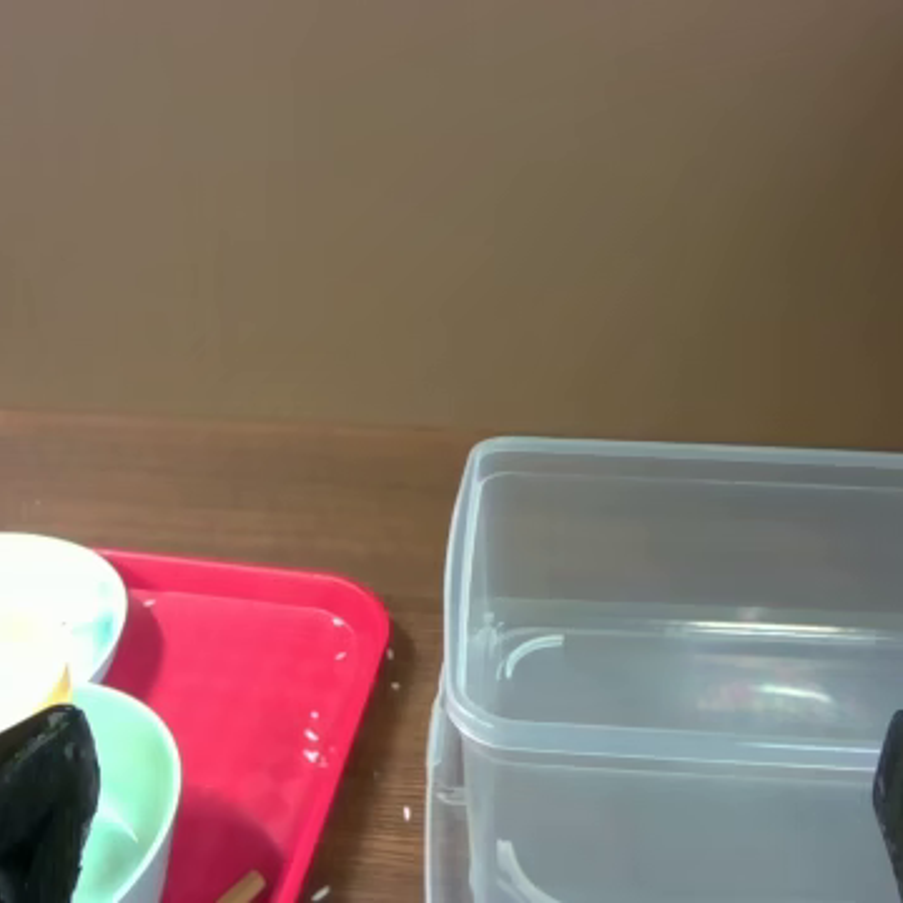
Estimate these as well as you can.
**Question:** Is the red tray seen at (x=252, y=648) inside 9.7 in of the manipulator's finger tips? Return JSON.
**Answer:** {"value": false}

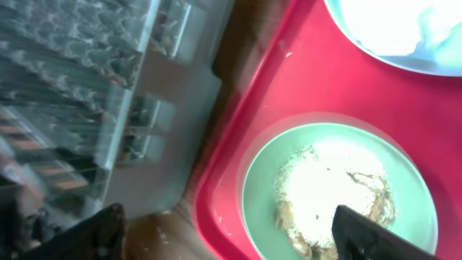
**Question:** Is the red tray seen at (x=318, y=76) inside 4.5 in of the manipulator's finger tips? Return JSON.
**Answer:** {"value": false}

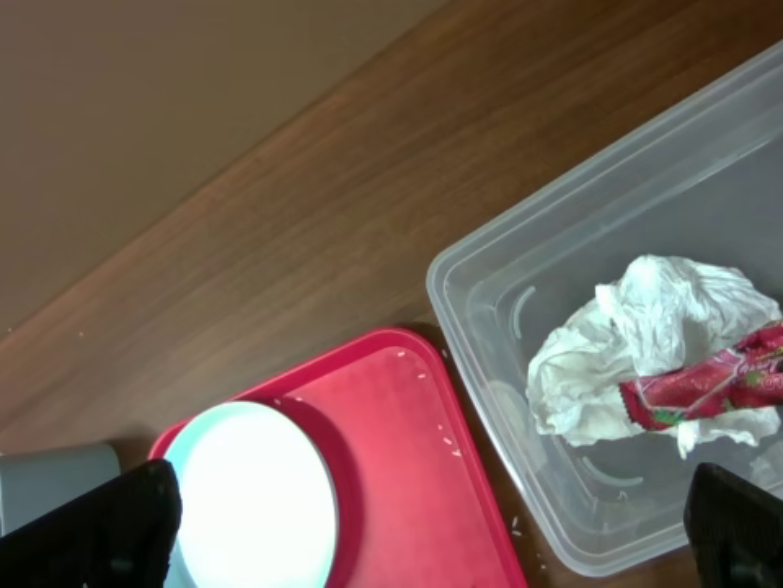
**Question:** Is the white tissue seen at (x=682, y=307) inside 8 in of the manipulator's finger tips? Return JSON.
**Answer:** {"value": false}

